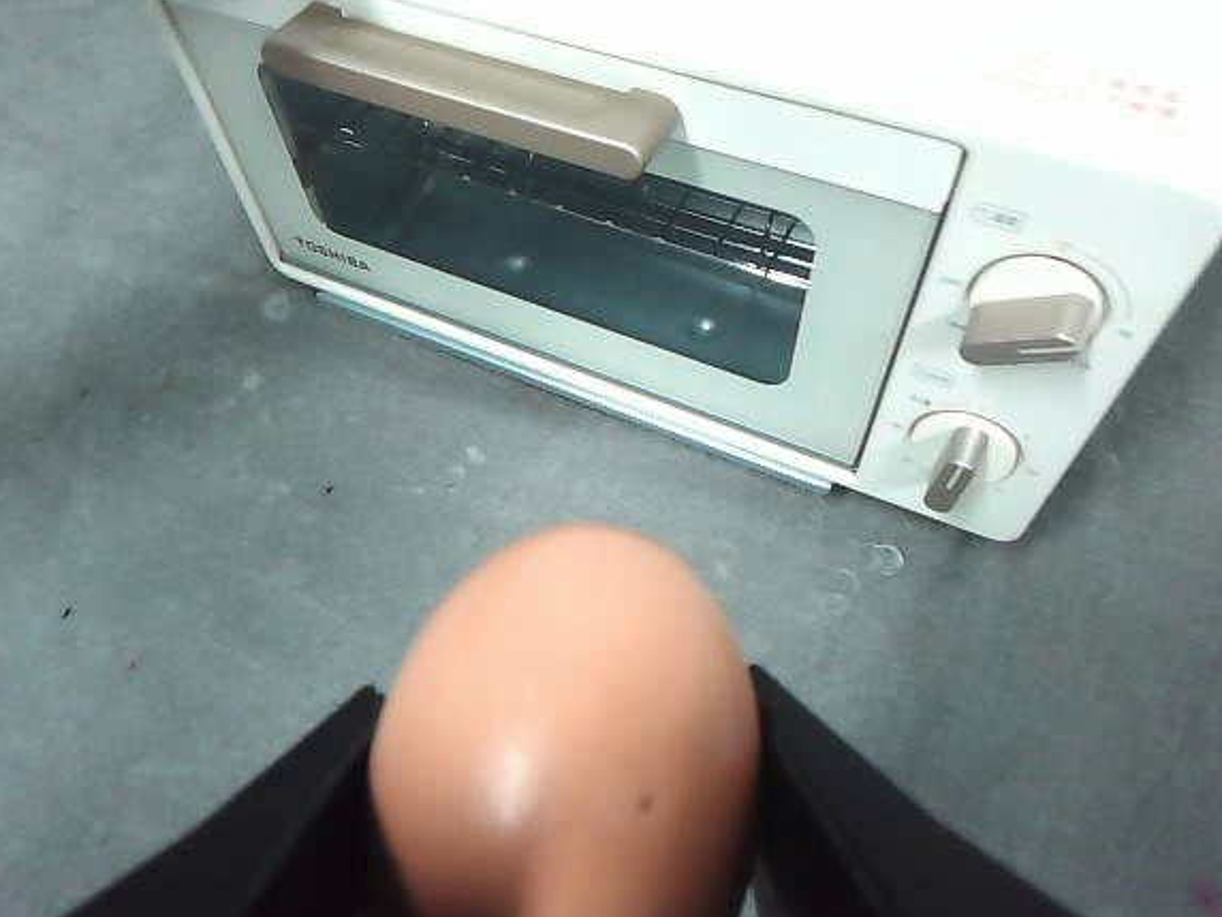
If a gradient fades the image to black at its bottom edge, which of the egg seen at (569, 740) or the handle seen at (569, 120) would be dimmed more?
the egg
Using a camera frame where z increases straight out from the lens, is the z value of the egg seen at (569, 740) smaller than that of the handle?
yes
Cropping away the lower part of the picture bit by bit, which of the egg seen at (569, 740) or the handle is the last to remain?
the handle
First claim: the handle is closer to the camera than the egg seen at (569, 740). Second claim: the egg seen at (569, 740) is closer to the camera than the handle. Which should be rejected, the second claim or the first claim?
the first claim
